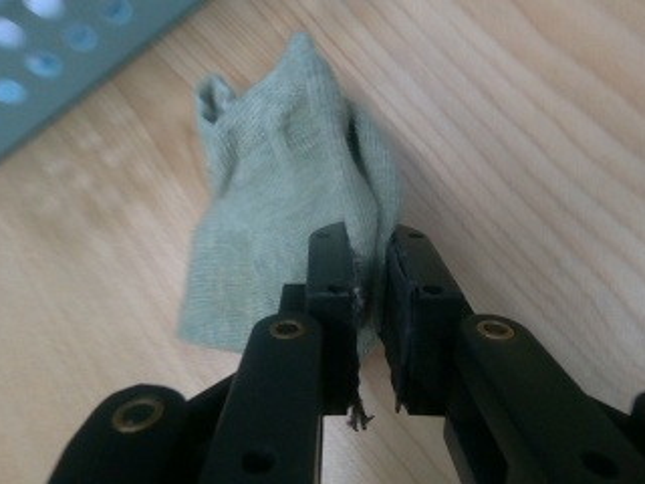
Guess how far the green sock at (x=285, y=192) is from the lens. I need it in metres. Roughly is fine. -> 0.11
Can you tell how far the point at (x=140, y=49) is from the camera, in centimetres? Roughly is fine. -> 16
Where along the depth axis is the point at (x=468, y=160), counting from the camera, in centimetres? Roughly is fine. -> 14
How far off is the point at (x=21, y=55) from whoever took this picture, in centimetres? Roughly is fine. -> 14
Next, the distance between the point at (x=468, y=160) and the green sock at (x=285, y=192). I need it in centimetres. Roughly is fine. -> 6
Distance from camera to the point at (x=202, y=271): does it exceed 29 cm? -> no
